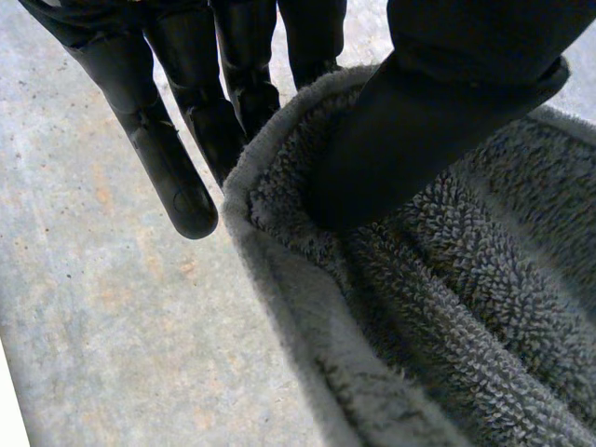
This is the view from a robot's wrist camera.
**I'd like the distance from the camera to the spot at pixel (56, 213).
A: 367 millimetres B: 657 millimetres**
B

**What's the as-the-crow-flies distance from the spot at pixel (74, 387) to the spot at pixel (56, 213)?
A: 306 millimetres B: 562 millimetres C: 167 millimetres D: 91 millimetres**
A

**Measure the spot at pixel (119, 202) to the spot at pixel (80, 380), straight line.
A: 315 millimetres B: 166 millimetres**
A

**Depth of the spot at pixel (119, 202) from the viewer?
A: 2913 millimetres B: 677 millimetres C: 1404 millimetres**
B

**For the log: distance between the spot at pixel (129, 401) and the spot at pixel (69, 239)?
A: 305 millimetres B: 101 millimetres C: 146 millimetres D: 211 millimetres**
A

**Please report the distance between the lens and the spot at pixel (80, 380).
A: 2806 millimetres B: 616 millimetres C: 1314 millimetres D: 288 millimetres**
B

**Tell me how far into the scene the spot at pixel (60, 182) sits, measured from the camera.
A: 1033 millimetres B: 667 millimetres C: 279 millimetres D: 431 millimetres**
B

